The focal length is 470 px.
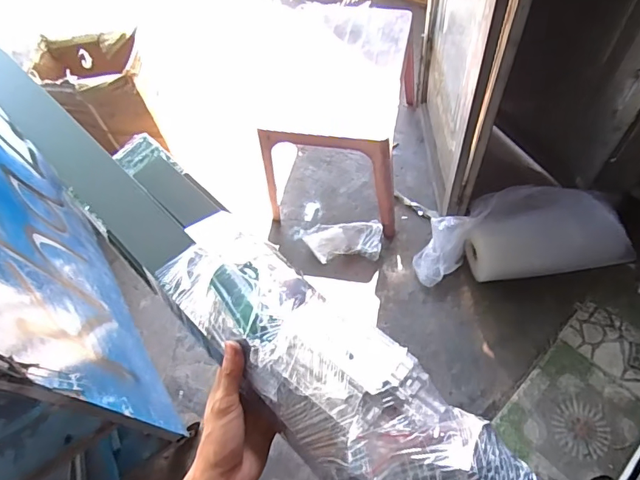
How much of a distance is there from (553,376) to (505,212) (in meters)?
0.541

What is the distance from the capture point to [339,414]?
399mm

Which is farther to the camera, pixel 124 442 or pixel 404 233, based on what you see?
pixel 404 233

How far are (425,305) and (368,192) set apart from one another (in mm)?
508

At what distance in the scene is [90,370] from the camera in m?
1.047

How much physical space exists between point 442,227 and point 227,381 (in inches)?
49.63

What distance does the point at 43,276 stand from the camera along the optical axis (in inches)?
43.88

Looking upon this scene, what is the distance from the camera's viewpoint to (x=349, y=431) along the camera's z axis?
1.293 ft

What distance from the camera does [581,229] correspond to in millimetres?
1525

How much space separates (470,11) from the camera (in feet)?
3.956

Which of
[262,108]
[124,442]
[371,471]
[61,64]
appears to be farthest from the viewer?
[61,64]

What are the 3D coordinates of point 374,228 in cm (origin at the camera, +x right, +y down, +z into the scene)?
(20.3, -4.4, 175.1)

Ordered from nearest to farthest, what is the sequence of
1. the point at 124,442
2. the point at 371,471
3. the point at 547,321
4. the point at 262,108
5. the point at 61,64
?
the point at 371,471
the point at 124,442
the point at 547,321
the point at 262,108
the point at 61,64

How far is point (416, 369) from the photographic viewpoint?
43.5 centimetres

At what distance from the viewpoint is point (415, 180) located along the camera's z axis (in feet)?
6.080

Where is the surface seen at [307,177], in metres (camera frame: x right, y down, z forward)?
(-0.048, -0.259, 1.963)

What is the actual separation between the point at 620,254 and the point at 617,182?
0.779 ft

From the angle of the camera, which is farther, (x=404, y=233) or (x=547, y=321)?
(x=404, y=233)

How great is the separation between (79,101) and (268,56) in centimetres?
66.5

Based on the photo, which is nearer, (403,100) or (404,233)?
(404,233)

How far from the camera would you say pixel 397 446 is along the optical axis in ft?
1.258

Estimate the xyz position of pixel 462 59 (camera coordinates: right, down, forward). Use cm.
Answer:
(40.5, -51.2, 132.4)

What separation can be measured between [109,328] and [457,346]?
106.1 centimetres
